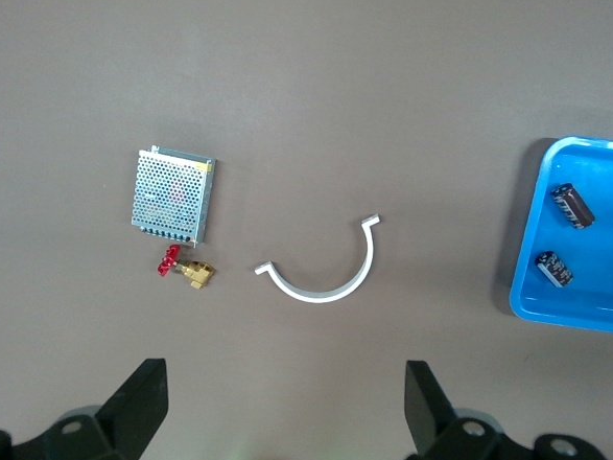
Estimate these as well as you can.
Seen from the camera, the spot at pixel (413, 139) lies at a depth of 22 in.
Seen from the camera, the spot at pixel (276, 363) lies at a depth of 26 in.
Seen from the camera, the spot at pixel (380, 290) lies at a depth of 24 in.
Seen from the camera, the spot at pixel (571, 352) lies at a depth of 24 in.
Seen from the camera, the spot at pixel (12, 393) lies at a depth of 28 in.
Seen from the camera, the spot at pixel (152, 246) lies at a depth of 25 in.
